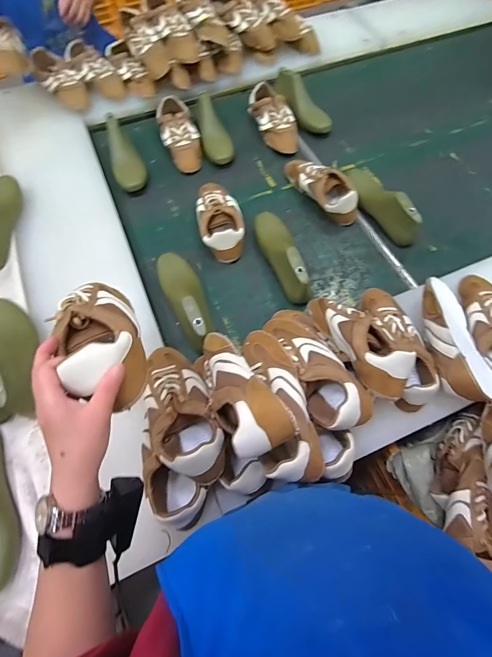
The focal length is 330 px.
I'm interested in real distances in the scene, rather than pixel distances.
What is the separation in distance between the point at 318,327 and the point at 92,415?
16.63 inches

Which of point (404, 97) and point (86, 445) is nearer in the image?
point (86, 445)

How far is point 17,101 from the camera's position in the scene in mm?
918

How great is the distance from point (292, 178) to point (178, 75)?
18.55 inches

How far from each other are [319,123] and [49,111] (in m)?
0.74

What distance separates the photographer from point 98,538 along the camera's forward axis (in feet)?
1.03

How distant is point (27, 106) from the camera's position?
899 millimetres

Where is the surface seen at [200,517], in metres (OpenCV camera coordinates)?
(-0.070, 0.294, 0.517)

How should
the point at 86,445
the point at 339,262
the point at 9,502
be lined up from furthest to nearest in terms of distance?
the point at 339,262 → the point at 9,502 → the point at 86,445

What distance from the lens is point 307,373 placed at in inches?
20.21

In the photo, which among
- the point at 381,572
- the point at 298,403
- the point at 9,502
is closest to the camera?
the point at 381,572

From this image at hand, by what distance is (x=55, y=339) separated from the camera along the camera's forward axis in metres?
0.36

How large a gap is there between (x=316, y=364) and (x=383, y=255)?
0.42 metres

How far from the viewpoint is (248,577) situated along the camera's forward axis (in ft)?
0.68

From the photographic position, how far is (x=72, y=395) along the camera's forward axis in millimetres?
325

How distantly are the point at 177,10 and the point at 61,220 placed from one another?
70.6cm

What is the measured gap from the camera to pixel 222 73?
0.99 meters

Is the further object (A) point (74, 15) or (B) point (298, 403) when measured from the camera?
(A) point (74, 15)

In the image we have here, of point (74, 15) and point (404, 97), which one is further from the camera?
point (404, 97)

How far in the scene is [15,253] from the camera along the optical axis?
0.73 m

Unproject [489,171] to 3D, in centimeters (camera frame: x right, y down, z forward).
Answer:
(74.3, -47.8, 101.0)

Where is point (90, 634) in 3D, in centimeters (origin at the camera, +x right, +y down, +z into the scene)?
(-13.7, 27.1, 29.5)

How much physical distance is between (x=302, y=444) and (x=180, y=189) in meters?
0.74
